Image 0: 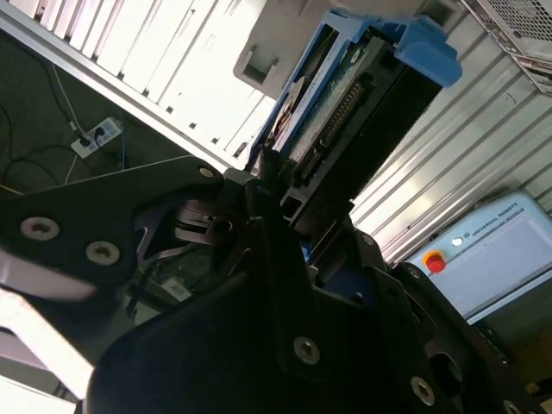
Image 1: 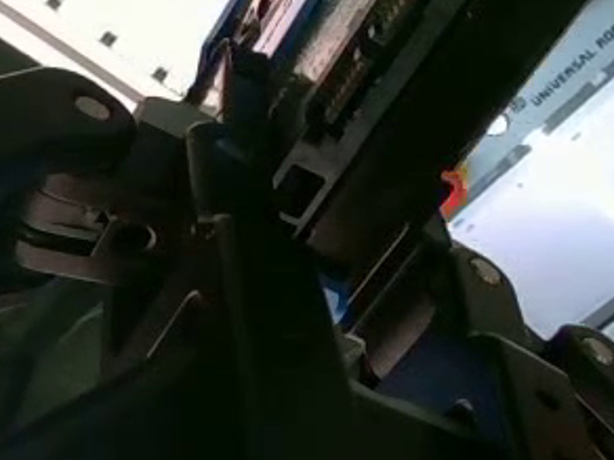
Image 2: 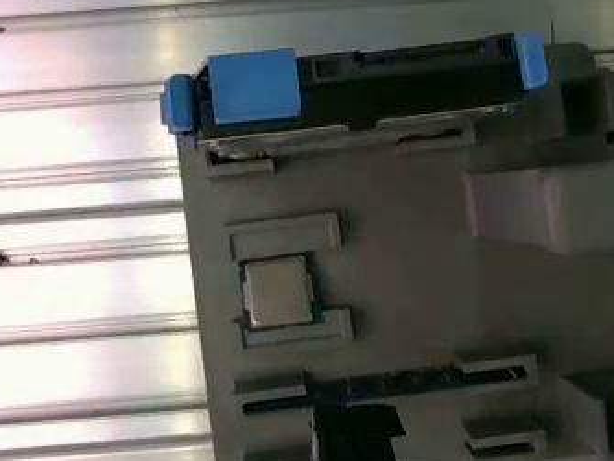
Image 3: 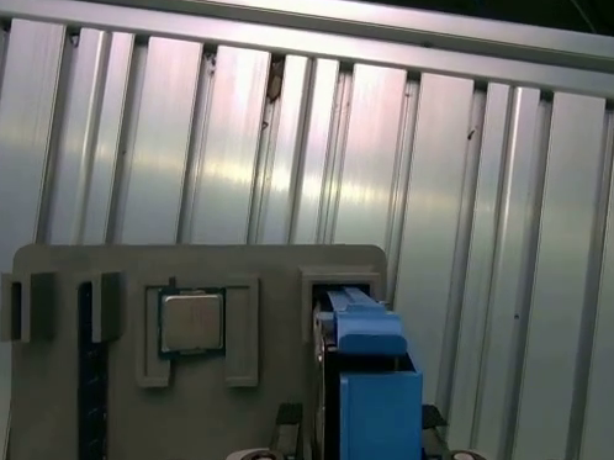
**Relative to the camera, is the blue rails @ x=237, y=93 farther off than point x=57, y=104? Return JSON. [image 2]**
{"estimate": false}

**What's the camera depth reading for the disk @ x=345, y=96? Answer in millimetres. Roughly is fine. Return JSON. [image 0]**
{"estimate_mm": 114}

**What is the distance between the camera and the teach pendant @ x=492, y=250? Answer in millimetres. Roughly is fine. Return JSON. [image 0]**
{"estimate_mm": 582}

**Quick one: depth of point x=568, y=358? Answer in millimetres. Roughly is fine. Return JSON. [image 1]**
{"estimate_mm": 118}

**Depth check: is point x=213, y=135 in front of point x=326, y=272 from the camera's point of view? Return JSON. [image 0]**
{"estimate": false}

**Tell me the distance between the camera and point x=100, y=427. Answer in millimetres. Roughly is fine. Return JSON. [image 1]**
{"estimate_mm": 71}

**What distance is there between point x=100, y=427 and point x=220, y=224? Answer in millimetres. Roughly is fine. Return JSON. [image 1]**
{"estimate_mm": 32}

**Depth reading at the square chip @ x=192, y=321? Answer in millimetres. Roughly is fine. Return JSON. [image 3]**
{"estimate_mm": 264}

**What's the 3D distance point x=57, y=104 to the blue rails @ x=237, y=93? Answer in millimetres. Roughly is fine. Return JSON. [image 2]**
{"estimate_mm": 191}

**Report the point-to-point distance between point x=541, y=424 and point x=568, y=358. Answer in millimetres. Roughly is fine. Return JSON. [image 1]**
{"estimate_mm": 29}

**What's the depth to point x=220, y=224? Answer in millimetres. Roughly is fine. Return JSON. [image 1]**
{"estimate_mm": 97}

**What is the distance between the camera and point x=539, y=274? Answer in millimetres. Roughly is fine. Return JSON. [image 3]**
{"estimate_mm": 281}

